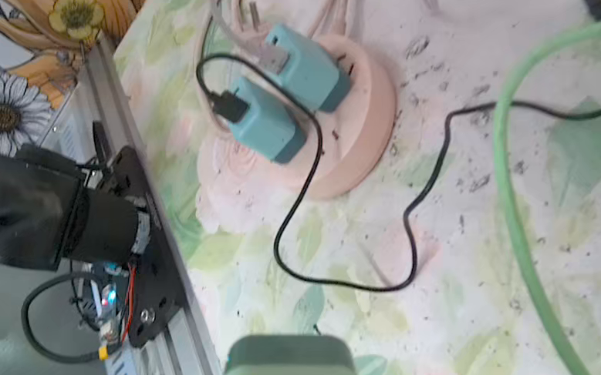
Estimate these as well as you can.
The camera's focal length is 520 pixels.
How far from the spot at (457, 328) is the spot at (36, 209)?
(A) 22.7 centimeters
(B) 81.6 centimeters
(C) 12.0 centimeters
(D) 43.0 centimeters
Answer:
A
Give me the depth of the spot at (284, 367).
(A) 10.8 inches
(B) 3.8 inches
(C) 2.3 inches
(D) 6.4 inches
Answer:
B
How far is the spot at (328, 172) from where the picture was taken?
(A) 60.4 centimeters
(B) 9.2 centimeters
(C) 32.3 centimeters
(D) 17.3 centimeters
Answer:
C
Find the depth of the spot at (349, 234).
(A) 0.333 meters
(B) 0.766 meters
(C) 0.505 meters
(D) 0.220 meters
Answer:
A
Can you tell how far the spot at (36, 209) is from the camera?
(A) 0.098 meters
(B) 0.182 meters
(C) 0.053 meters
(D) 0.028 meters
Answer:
A
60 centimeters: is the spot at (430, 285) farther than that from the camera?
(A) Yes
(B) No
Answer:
B
